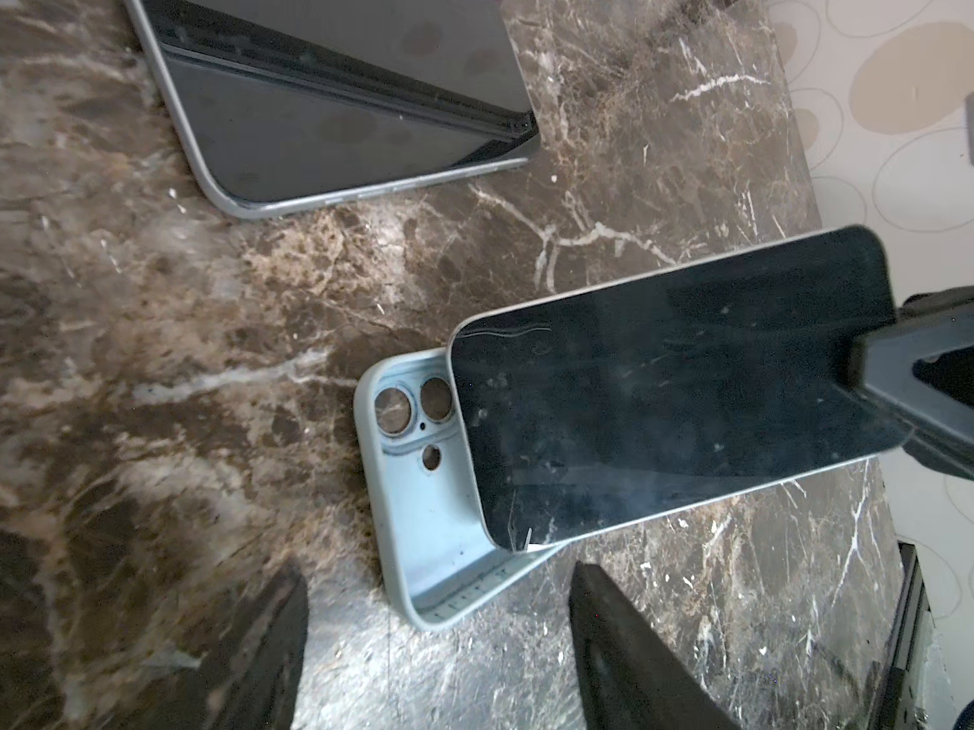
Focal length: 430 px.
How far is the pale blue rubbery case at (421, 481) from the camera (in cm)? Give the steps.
Actual size ≈ 7.8 cm
Opposite edges: (362, 377), (488, 599)
Size in the image = √((488 − 362)² + (599 − 377)²) = 255 px
Depth = focal length × actual size ÷ size in the image = 430 × 7.8 ÷ 255 = 13.2 cm
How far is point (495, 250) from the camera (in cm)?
17.7
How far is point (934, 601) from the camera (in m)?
0.54
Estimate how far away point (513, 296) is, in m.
0.18
